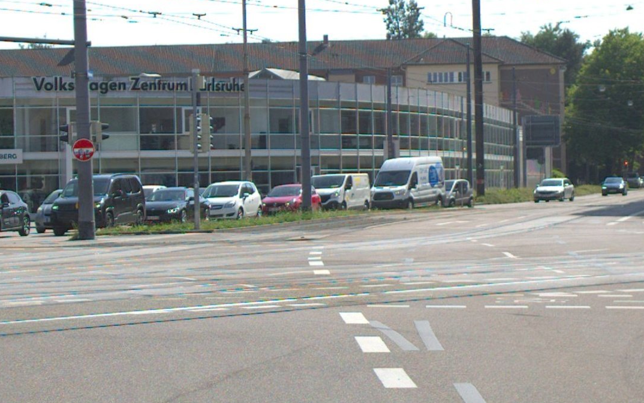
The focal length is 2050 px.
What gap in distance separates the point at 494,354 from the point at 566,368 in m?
1.31

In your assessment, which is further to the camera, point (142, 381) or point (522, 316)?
point (522, 316)

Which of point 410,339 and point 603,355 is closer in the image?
point 603,355

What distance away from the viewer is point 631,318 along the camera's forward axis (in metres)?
22.6

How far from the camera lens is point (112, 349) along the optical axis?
62.6 ft

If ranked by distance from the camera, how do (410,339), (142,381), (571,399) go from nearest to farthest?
(571,399)
(142,381)
(410,339)

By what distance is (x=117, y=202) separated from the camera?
62599 mm

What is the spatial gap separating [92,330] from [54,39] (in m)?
35.7

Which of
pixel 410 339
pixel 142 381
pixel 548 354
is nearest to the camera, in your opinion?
pixel 142 381

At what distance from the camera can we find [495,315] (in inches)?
892

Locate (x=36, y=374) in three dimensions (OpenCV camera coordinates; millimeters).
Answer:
(-2343, 1410, 16812)

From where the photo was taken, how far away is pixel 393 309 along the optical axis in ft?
77.4

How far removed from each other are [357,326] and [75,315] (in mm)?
3622

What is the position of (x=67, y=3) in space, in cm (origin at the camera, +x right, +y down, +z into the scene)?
(-640, -493, 5154)

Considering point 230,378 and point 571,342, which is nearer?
point 230,378

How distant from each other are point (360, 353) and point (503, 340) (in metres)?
1.84

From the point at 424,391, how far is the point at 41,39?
136 feet

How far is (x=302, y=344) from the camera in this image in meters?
19.4

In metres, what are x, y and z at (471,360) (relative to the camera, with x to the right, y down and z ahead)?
(1.32, 1.39, 18.17)

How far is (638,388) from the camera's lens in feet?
52.1

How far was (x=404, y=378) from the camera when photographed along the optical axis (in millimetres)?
16575

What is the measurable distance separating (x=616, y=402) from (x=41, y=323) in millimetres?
8631

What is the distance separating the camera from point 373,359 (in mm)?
18147
